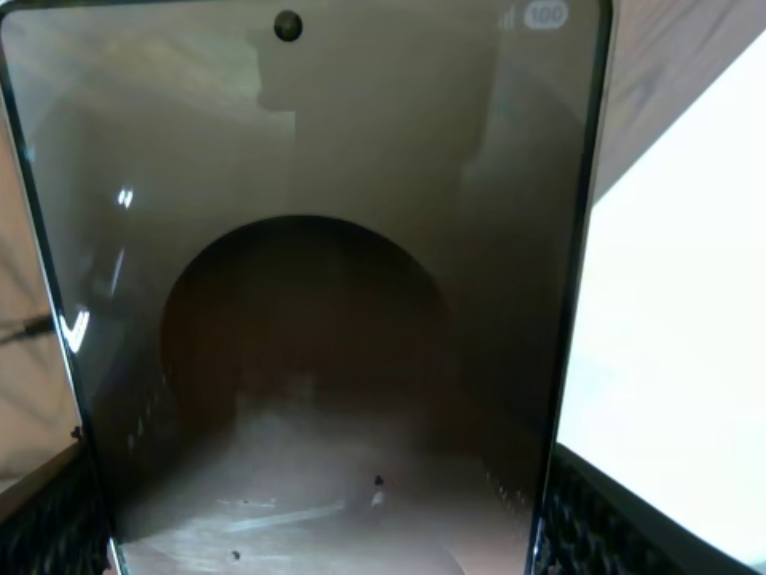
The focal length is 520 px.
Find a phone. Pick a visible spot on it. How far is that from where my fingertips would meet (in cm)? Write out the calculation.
Where the fingertips would meet: at (327, 472), depth ~ 9.5 cm
Phone: at (305, 162), depth ~ 7.1 cm
Ahead = object depth - fingertip depth = 7.1 - 9.5 = -2.4 cm
Right of the fingertips ~ -0.3 cm
Down from the fingertips ~ -5.1 cm
Straight-line distance = sqrt(ahead**2 + right**2 + down**2) = sqrt((-2.4)**2 + (-0.3)**2 + (-5.1)**2) = 5.6 cm
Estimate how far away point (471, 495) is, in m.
0.086
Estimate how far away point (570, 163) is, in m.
0.071
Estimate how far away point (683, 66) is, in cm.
40.6
